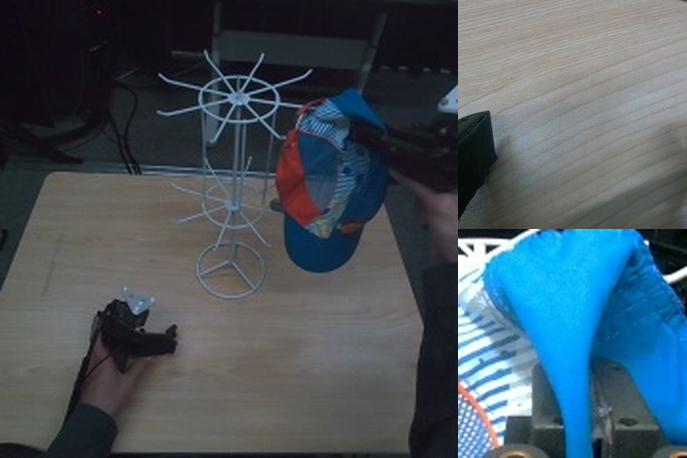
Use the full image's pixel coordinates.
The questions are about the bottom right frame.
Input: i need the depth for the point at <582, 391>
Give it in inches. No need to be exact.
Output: 3
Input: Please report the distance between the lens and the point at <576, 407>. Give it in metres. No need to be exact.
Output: 0.08
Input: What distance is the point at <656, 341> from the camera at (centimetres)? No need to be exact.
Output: 13
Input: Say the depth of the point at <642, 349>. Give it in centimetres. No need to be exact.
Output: 13
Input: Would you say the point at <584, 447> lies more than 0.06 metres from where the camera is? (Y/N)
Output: Y
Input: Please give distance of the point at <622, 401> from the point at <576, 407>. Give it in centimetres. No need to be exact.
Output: 1
